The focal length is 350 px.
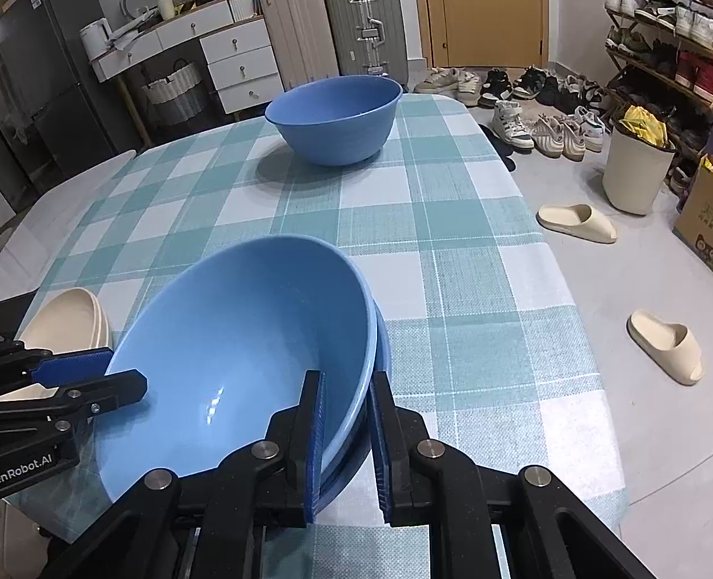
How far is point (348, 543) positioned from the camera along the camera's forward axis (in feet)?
0.563

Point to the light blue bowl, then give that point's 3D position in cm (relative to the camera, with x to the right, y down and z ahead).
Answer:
(236, 358), at (-7.1, 4.1, 19.9)

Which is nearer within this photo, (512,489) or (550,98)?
(512,489)

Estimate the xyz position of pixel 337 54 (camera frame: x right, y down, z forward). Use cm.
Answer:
(-8.2, -118.3, 147.7)

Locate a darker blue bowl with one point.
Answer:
(380, 358)

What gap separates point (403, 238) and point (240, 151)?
0.342 metres

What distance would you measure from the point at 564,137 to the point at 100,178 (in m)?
1.634

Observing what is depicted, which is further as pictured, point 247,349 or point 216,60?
point 216,60

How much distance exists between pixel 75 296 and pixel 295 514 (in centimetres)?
38.7

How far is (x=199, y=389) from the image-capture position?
189mm

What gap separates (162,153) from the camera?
0.589 metres

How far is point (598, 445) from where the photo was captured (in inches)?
7.14

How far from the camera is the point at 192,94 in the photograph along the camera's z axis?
156.4cm

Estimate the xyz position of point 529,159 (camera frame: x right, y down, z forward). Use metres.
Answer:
(0.665, -0.499, 1.159)

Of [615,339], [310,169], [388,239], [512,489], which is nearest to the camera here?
[512,489]

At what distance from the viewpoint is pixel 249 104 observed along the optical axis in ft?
5.372

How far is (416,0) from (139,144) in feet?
6.449

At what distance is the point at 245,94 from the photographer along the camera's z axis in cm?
158.8

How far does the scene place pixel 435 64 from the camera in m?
1.937
